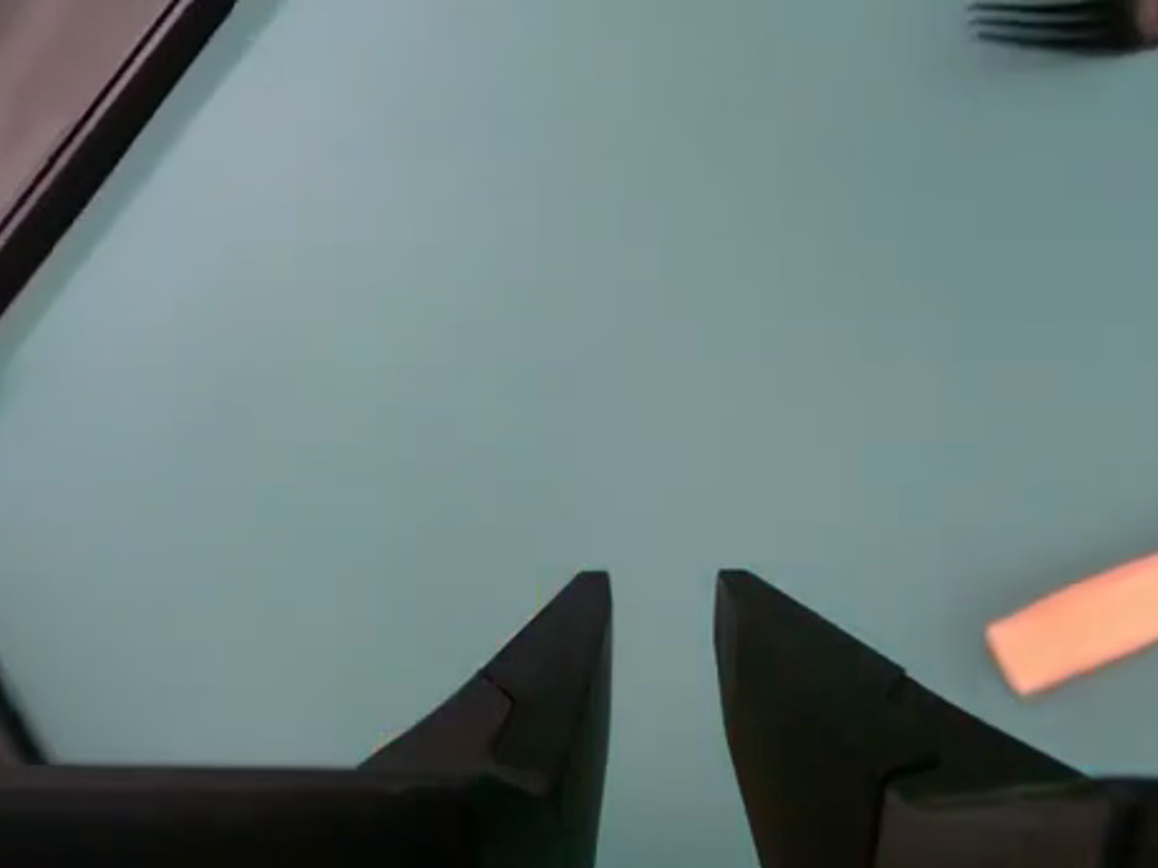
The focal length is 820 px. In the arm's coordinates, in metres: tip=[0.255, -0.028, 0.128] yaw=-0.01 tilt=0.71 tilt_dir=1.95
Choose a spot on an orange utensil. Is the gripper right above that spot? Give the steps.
Orange utensil: pixel (1156, 595)
Where the gripper would land: (776, 662)
Gap right in the picture ≈ 0.098 m
Gap up in the picture ≈ 0.014 m
Picture right, in the arm's axes = (cos(yaw), sin(yaw)) = (cos(-0.01), sin(-0.01)) = (1.000, -0.010)
Picture up, in the arm's axes = (-sin(yaw), cos(yaw)) = (0.010, 1.000)
Move = gap right × picture right + gap up × picture up = 0.098 × (1.000, -0.010) + 0.014 × (0.010, 1.000) = (0.098, 0.013) m
Goal = tip + move = (0.255, -0.028) + (0.098, 0.013) = (0.353, -0.015) m
Length of the move = √(0.098² + 0.013²) = 0.099 m
Lined up (within 0.02 m)? 0.099 ≥ 0.02, so no
